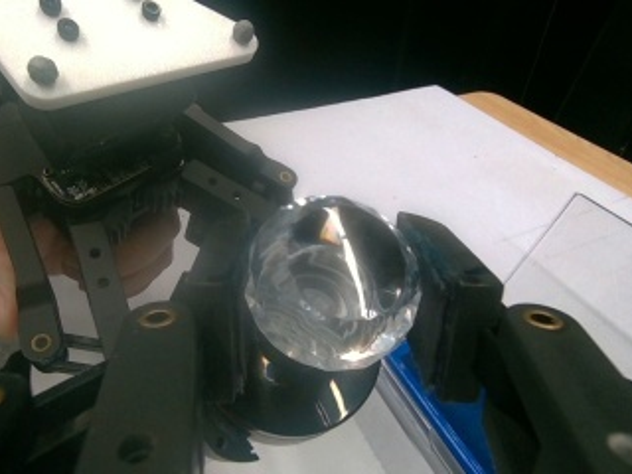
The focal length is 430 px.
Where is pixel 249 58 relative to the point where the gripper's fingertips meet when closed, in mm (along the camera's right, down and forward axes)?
(-20, -57, 6)

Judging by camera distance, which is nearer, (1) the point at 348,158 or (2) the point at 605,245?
(2) the point at 605,245

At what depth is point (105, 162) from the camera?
133 millimetres

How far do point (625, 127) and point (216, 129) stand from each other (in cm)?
161.8

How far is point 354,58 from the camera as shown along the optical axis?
1.237m

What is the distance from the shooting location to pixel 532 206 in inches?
15.29

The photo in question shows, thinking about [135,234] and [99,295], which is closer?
[99,295]

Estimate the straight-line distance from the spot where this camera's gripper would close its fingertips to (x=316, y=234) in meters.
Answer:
0.024

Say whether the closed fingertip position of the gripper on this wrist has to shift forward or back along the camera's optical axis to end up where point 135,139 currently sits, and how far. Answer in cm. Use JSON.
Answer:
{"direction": "forward", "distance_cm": 2.4}

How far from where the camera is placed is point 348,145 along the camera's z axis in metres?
0.453

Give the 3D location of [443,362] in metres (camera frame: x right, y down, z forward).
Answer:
(0.023, 0.023, 0.081)

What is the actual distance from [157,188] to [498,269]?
26.0 cm

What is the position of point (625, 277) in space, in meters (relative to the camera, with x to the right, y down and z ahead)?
(0.158, 0.021, 0.229)

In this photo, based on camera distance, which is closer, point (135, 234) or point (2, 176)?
point (2, 176)

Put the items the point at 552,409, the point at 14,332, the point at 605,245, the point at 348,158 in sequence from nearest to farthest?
the point at 552,409 < the point at 14,332 < the point at 605,245 < the point at 348,158

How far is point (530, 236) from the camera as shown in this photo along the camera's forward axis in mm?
357

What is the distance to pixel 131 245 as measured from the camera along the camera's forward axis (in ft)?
0.556

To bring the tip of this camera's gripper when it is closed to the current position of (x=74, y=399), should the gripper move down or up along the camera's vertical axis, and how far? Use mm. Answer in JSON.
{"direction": "down", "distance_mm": 18}

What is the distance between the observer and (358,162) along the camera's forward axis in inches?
16.80

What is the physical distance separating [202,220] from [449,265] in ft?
0.381

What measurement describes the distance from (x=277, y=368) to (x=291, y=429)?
1.5 centimetres

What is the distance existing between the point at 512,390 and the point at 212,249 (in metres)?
0.058

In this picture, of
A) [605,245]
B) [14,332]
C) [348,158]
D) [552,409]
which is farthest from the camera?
[348,158]

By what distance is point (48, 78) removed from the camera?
0.283 ft

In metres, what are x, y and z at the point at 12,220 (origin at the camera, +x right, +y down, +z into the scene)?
(-0.092, -0.005, 0.125)

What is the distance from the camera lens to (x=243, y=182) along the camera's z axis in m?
0.169

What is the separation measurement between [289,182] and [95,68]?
8.8cm
